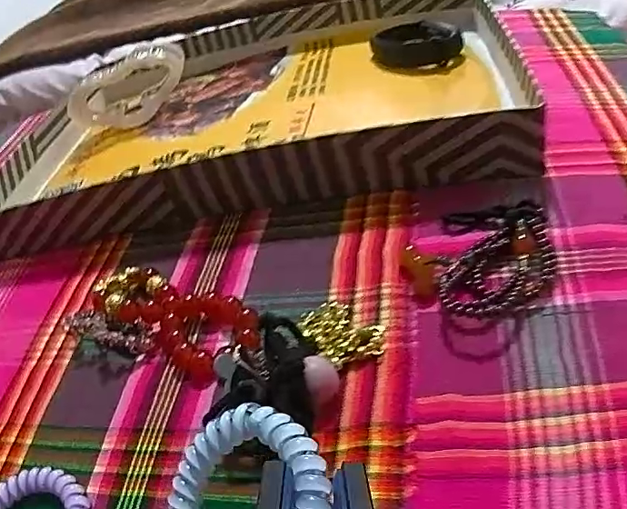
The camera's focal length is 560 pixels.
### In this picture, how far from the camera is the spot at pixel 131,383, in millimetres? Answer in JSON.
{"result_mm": 203}

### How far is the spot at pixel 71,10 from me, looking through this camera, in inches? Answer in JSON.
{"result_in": 36.2}

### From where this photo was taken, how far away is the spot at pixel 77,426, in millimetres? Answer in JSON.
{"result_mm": 192}

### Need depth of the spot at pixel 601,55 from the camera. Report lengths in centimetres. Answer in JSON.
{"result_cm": 32.8}

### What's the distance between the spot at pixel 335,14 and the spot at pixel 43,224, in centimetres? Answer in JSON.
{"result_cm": 27.4}

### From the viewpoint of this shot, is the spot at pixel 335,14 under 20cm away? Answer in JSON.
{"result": false}

